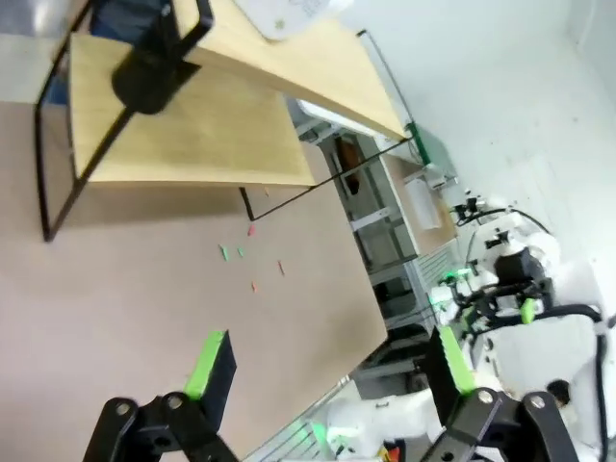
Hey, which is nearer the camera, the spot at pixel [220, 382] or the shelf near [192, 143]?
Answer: spot at pixel [220, 382]
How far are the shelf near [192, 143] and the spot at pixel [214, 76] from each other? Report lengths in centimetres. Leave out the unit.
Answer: 15.0
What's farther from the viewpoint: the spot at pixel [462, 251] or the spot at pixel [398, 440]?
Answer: spot at pixel [462, 251]
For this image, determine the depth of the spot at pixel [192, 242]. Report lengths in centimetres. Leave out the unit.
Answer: 55.2
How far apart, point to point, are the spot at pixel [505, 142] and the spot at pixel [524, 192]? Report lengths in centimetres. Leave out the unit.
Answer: 49.5
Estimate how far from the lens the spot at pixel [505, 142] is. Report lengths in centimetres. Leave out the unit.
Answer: 281.7
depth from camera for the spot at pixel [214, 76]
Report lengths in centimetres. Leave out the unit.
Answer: 47.8
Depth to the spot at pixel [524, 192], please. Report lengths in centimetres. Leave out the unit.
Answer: 277.7
